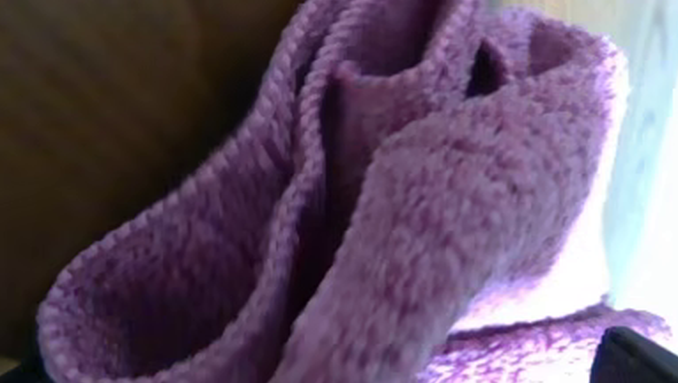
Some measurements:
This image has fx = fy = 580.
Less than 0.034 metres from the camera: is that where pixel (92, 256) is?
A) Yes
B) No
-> B
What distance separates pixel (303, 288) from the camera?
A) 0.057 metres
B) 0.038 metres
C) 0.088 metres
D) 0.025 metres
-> C
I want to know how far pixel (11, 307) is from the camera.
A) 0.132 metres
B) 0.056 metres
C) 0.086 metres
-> C
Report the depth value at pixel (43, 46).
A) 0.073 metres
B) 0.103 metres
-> A
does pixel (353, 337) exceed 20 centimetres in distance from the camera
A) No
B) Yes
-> A
